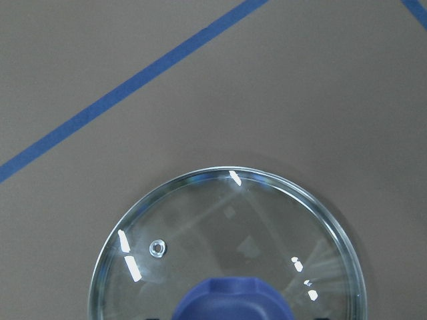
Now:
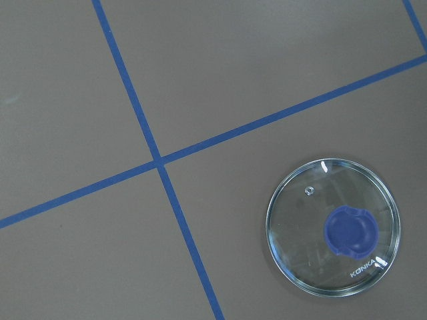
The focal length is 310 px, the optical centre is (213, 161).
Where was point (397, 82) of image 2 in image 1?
[302, 0]
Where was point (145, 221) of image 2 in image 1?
out of view
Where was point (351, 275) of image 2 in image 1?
out of view
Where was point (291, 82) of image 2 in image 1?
[108, 48]
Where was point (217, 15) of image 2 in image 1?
out of view
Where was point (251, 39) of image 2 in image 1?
out of view
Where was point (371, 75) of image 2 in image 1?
out of view
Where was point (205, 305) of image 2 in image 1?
out of view
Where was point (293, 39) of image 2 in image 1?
out of view
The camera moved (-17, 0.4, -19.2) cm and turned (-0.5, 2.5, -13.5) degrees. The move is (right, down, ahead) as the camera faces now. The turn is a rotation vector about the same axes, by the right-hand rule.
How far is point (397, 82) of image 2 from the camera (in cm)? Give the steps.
Match in image 1: (302, 0)
Lens distortion: small
Corrected for the turn = (302, 0) rotated by (0.5, -2.5, 13.5) degrees = (323, 22)
Disparity in x = 323 - 397 = -74 px
Pixels from centre = 323 - 213 = 110 px
Depth = (focal length * move right - pixels from centre * move ahead) / disparity = (310 * (-17) - 110 * (-19.2)) / (-74) = (-5270 - (-2112)) / (-74) = -3158 / (-74) = 42.7 cm
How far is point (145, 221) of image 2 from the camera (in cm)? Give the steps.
Match in image 1: out of view, so can't triangulate
Depth ≈ 39.0 cm
